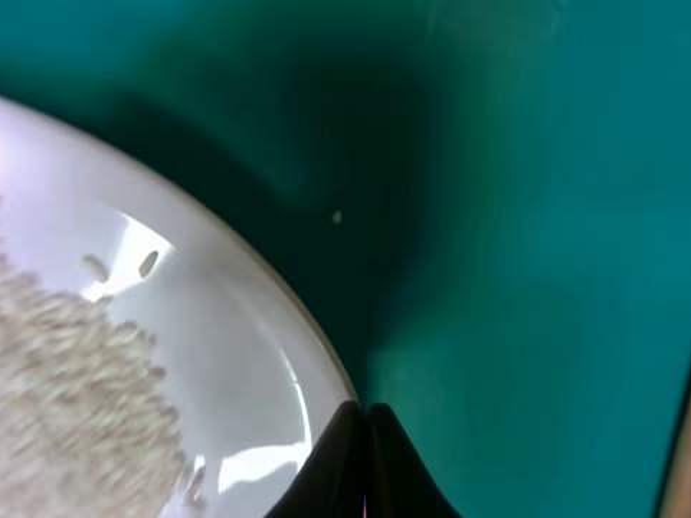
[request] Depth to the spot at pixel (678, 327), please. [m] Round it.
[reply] 0.10 meters
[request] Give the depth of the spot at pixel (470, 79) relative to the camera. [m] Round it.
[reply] 0.09 meters
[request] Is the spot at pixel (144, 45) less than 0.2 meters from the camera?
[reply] yes
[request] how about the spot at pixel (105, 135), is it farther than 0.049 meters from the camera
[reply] yes
